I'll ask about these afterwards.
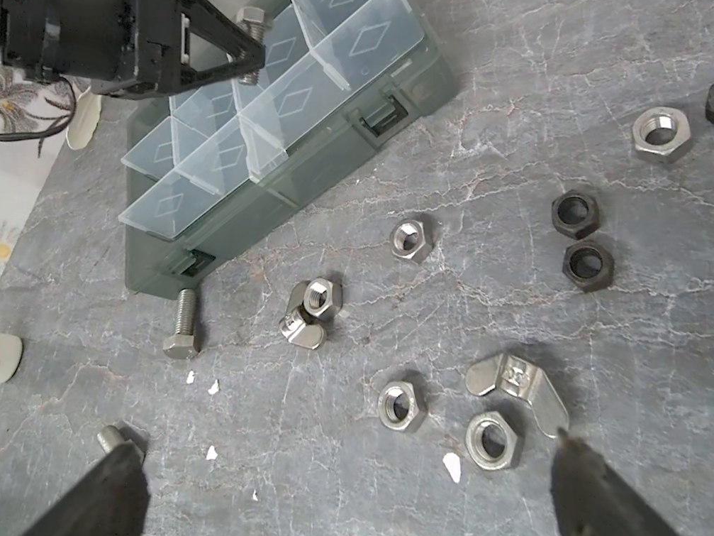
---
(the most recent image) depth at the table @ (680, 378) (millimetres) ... 217
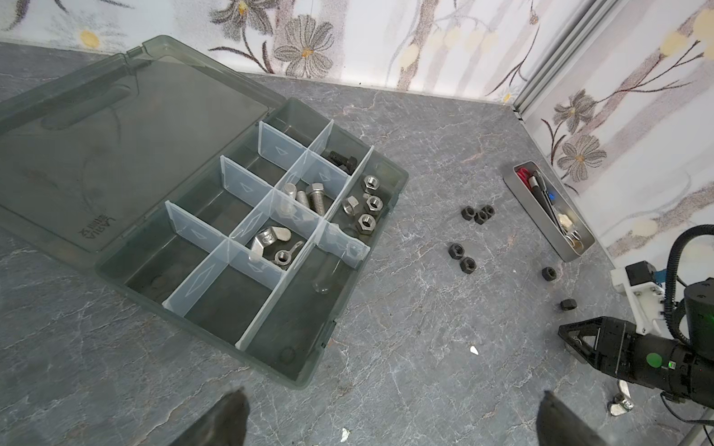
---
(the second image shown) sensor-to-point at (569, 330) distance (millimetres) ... 407
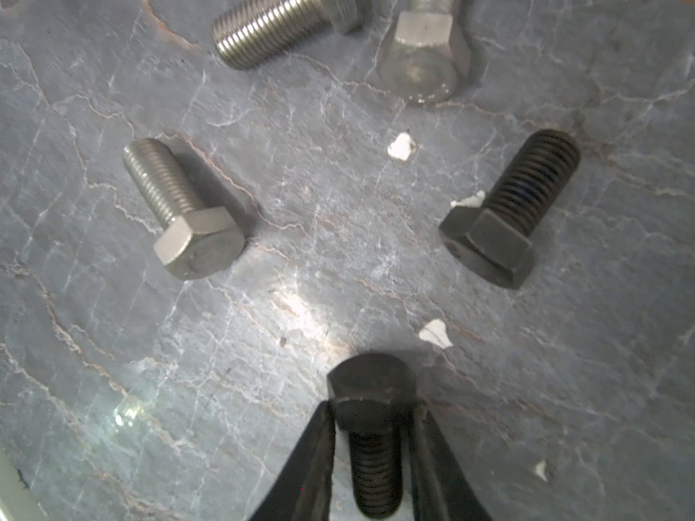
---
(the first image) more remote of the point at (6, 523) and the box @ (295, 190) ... point at (6, 523)
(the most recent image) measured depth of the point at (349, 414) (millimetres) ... 87
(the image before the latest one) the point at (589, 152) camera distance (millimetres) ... 672
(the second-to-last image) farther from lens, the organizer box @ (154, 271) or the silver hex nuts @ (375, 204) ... silver hex nuts
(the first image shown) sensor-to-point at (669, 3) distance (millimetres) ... 256
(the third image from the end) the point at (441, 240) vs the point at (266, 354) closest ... point at (441, 240)
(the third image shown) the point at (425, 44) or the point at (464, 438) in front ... point at (425, 44)
